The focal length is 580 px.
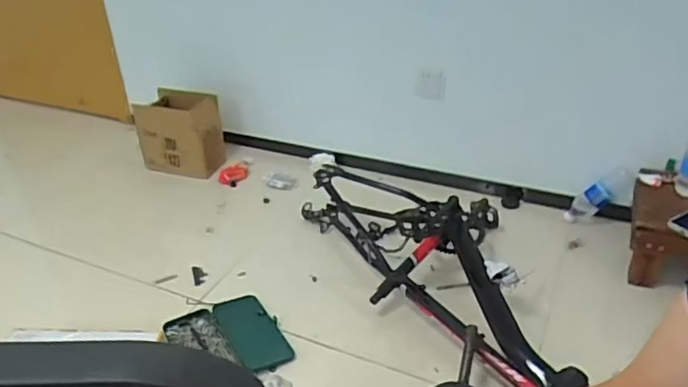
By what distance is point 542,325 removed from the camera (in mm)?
1375

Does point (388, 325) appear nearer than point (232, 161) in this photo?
Yes

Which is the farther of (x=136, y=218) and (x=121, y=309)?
(x=136, y=218)

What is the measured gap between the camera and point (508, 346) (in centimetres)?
129.8

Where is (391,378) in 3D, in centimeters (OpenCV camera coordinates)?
(10.5, 41.4, 128.3)

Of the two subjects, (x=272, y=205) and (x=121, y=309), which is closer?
(x=121, y=309)

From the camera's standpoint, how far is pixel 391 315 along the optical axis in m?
1.461

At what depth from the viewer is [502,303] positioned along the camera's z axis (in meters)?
1.370

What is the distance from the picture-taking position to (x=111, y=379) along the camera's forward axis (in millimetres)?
404

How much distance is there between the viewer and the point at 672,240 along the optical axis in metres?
1.390

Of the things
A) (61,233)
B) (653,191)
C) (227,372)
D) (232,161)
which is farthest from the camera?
(232,161)

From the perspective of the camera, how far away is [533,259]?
5.080 feet

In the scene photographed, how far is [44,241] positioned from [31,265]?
0.079 metres

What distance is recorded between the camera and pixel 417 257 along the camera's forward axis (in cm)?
145.9

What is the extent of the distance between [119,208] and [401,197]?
35.45 inches

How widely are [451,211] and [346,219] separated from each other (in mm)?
346

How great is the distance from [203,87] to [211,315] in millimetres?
749

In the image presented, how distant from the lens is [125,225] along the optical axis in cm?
179.9

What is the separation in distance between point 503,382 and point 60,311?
1.153 metres

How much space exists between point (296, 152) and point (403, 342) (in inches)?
34.10

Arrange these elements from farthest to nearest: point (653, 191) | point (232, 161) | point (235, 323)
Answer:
point (232, 161), point (653, 191), point (235, 323)

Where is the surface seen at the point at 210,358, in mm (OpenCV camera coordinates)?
(-102, 126, 432)

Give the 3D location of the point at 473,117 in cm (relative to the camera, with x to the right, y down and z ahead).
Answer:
(38.5, -22.5, 176.3)
